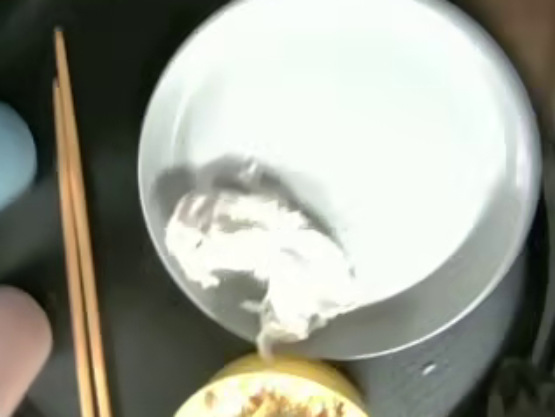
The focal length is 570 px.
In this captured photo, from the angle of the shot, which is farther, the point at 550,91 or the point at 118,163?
the point at 118,163

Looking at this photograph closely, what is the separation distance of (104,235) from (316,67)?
0.157 meters

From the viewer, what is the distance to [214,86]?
0.298 metres

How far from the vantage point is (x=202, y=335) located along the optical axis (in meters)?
0.338

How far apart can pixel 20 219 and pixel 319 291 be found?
0.607ft

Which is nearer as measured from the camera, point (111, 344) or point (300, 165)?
point (300, 165)

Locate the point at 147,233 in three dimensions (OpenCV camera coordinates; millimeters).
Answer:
(-76, 15, 328)

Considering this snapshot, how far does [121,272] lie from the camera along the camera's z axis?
1.100 feet

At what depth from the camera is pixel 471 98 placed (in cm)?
27.7

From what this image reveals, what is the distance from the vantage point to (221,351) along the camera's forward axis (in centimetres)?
33.9

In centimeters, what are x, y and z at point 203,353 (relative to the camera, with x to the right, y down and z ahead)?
(-4.5, 8.6, 34.1)

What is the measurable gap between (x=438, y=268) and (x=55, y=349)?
0.236 m

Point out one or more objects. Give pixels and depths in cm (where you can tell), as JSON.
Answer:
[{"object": "pale plate", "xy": [366, 91], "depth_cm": 29.2}, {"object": "crumpled white napkin", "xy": [251, 249]}, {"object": "pink cup", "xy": [2, 340], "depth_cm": 29.6}, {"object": "shallow black tray", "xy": [373, 402]}]

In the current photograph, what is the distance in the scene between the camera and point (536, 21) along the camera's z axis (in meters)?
0.283

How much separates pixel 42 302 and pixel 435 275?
0.762 feet

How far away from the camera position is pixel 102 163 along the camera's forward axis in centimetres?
32.2

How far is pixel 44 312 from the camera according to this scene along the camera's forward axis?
347mm
